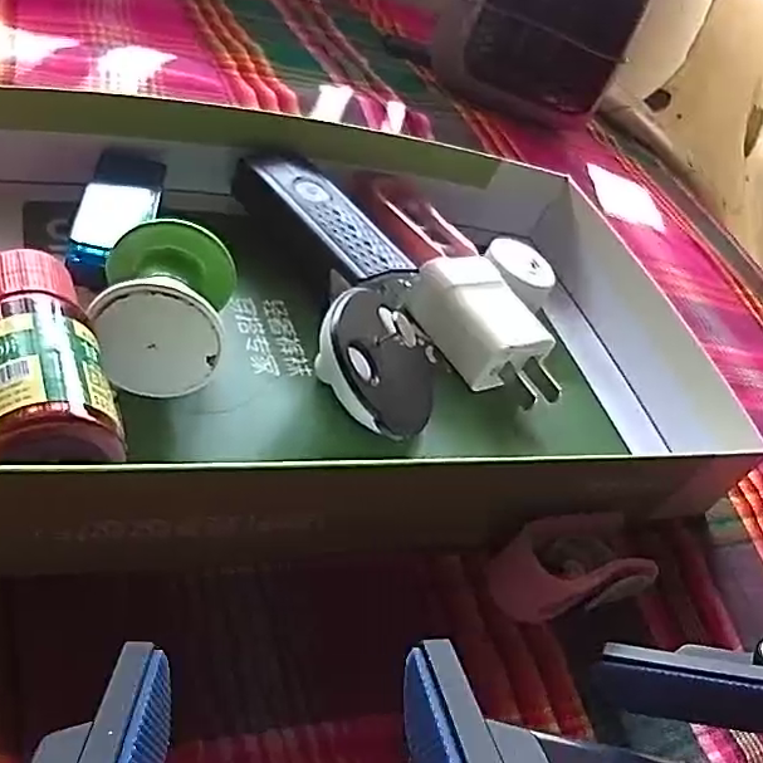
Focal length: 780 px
(1) Seen by the camera, which item is not farther left, the red bottle near (x=34, y=365) or the white plug near (x=483, y=319)?
Solution: the white plug
(2) If I drag the red bottle near (x=34, y=365) straight toward the small dark heater near (x=539, y=5), which way does it move in the image, left or right?
Solution: right
(3) For a grab at the centre of this view, which way would the grab be too far relative to the small dark heater near (x=539, y=5), right or left?
Solution: left
(4) If a photographer sorted just the pink clip near (x=572, y=572) and the small dark heater near (x=539, y=5) into near and far layers, would the pink clip near (x=572, y=572) go in the foreground or the background?
Solution: the foreground
(5) Would a block dropped immediately to the image-right of the pink clip near (x=572, y=572) crowd the space between the pink clip near (x=572, y=572) and the remote near (x=319, y=214)?
Solution: no
